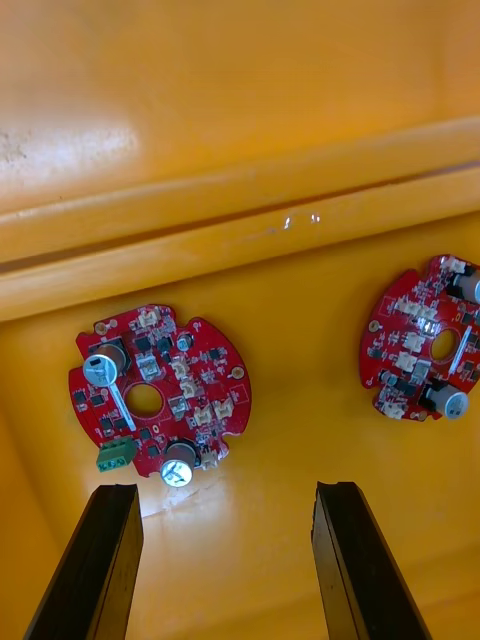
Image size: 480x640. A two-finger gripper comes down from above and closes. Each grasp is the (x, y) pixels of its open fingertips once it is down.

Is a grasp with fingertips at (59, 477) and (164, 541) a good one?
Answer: No

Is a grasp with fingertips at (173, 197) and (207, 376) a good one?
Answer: No

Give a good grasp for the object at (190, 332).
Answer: [[75, 369], [247, 327]]

